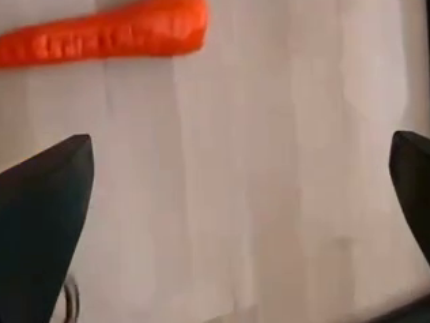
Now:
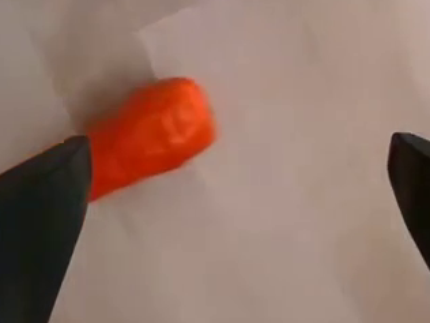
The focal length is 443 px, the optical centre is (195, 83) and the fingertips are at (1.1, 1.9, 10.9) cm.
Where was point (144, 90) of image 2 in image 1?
out of view
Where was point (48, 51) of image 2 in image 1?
out of view
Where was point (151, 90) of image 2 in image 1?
out of view
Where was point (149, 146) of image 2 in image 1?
[156, 31]
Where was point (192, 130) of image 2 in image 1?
[189, 32]
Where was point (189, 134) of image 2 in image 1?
[187, 34]
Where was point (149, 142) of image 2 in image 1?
[157, 28]
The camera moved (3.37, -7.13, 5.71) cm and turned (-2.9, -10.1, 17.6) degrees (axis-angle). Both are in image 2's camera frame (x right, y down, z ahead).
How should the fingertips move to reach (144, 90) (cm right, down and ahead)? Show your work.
In image 1: out of view, so can't triangulate
Depth by eye ≈ 21.3 cm
Right of the camera = (x - centre x) · depth / focal length = (144 - 195) · 21.3 / 443 = -2.5 cm
Down from the camera = (y - centre y) · depth / focal length = (90 - 83) · 21.3 / 443 = 0.3 cm
From the fingertips = (right, down, depth) - fingertips = (-2.5, 0.3, 21.3) - (1.1, 1.9, 10.9) = (-3.6, -1.6, 10.4) cm
Between the fingers? no
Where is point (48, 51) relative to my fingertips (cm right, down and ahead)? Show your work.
In image 1: out of view, so can't triangulate
Depth by eye ≈ 22.5 cm
Right of the camera = (x - centre x) · depth / focal length = (48 - 195) · 22.5 / 443 = -7.5 cm
Down from the camera = (y - centre y) · depth / focal length = (51 - 83) · 22.5 / 443 = -1.6 cm
From the fingertips = (right, down, depth) - fingertips = (-7.5, -1.6, 22.5) - (1.1, 1.9, 10.9) = (-8.6, -3.5, 11.6) cm
Between the fingers? no
